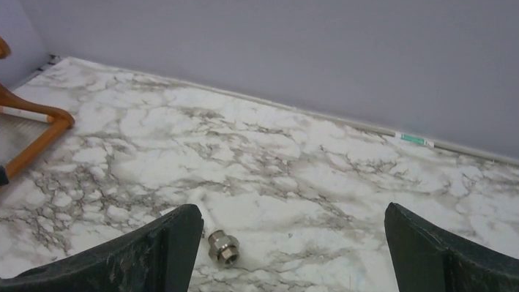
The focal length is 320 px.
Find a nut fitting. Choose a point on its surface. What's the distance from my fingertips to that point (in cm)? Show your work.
Where the fingertips would meet: at (291, 210), depth ≈ 14.9 cm
Nut fitting: at (224, 254), depth ≈ 42.1 cm
Forward = object depth - fingertip depth = 42.1 - 14.9 = 27.2 cm
Right of the fingertips ≈ -9.9 cm
Down from the fingertips ≈ 9.3 cm
Distance = sqrt(forward^2 + right^2 + down^2) = sqrt(27.2^2 + (-9.9)^2 + 9.3^2) = 30.4 cm
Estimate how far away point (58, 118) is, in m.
0.568
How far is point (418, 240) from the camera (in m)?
0.105
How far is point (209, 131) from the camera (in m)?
0.618
